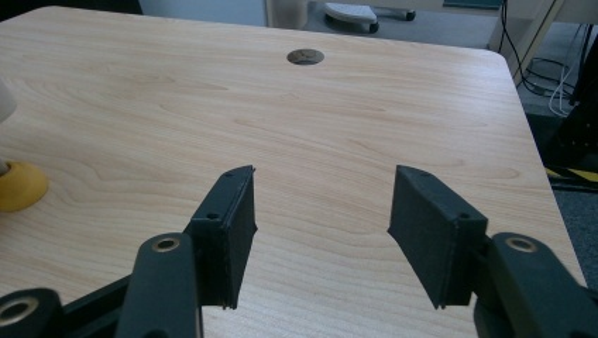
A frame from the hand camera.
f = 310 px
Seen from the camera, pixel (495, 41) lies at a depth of 1555 millimetres.
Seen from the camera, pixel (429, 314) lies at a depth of 174 millimetres.
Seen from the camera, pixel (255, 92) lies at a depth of 344 millimetres.
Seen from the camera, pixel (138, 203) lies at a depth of 236 millimetres.
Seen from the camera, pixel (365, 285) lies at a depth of 187 millimetres.
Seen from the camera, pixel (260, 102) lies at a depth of 330 millimetres.
